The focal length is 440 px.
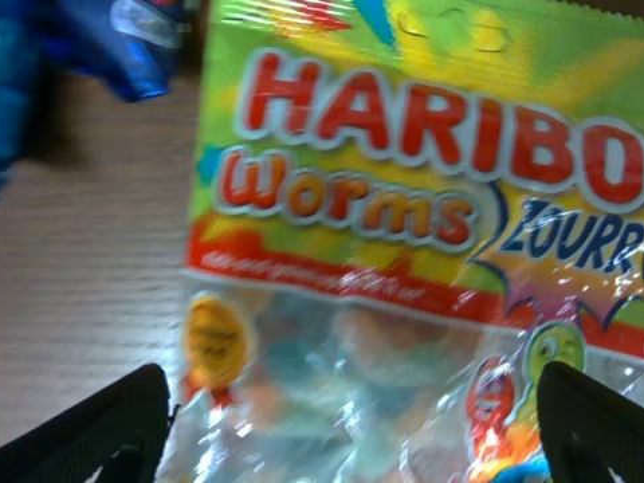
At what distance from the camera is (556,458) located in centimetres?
8.6

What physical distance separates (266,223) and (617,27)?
0.11m

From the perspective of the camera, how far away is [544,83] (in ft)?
0.36

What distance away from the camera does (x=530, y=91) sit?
0.11 m

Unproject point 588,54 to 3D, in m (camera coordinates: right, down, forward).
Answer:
(0.071, -0.050, 0.111)

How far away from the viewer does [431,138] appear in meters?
0.11

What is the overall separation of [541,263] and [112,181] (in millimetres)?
123

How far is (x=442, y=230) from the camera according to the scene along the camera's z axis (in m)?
0.11

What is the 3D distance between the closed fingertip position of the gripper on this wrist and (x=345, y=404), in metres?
0.02

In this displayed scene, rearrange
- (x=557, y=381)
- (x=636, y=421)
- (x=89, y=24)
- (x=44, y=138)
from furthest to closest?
(x=44, y=138) → (x=89, y=24) → (x=557, y=381) → (x=636, y=421)

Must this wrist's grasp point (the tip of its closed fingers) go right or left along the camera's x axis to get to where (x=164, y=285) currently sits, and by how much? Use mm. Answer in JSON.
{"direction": "left", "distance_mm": 53}

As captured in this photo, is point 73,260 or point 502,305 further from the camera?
point 73,260

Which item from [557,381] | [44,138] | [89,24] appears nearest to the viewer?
[557,381]

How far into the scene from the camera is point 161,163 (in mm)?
130

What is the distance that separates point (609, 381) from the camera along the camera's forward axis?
11.4 cm

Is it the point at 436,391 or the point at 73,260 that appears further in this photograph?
the point at 73,260

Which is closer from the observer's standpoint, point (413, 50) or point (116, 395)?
point (116, 395)

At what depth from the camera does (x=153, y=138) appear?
130mm

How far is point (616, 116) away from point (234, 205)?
10.3 centimetres

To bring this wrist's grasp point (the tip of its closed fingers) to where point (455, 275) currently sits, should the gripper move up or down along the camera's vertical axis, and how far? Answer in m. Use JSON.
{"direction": "up", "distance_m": 0.026}

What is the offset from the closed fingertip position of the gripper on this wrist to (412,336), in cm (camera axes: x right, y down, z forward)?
(1.8, -1.0, 1.5)

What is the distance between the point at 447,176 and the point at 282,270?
0.157 ft

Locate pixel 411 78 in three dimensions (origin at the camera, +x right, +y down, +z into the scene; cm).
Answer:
(2.4, -4.3, 11.2)

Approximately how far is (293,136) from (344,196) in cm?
2.0

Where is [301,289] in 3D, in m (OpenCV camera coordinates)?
(-0.005, 0.012, 0.111)

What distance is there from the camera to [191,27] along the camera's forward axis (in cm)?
12.5

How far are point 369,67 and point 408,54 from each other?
0.01m
